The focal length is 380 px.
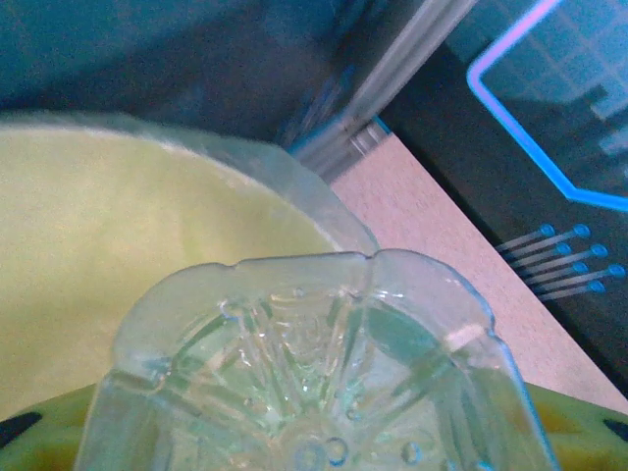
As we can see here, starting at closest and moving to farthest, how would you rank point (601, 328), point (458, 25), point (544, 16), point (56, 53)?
point (56, 53), point (544, 16), point (458, 25), point (601, 328)

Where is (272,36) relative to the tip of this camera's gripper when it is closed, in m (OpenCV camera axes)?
(-0.029, -0.165, 0.158)

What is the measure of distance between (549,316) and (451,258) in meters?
0.20

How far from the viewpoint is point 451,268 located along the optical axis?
55.8cm

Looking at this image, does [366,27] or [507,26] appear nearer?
[366,27]

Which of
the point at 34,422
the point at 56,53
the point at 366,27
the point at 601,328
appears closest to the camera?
the point at 34,422

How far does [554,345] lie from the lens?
602 millimetres

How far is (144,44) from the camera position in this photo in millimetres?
170

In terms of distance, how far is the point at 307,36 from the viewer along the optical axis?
0.29 m

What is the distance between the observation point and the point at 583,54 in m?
0.40

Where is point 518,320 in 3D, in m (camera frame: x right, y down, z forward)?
(0.319, 0.133, 0.591)

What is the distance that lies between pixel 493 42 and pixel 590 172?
200 millimetres

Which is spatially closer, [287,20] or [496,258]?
[287,20]

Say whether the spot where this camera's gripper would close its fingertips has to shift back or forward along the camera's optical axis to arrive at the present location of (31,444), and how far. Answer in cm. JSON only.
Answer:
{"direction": "back", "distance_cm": 3.8}

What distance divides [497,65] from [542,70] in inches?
1.97

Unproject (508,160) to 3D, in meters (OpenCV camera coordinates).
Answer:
(0.271, -0.104, 0.528)

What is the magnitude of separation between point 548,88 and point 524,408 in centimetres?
48.7

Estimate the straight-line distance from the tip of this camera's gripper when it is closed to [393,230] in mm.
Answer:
480

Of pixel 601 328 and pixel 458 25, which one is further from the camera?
pixel 601 328

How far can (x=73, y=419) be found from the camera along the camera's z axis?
0.206 ft

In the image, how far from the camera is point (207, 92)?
0.25 metres

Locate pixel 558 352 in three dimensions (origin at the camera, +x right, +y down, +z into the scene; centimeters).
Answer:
(38.9, 18.7, 60.1)

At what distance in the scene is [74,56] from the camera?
0.15 m

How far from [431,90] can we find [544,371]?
1.493 ft

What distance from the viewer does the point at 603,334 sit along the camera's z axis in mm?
596

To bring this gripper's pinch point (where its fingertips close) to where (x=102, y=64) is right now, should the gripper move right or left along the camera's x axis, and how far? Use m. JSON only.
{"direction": "left", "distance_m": 0.092}

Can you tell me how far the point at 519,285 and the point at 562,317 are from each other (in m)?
0.10
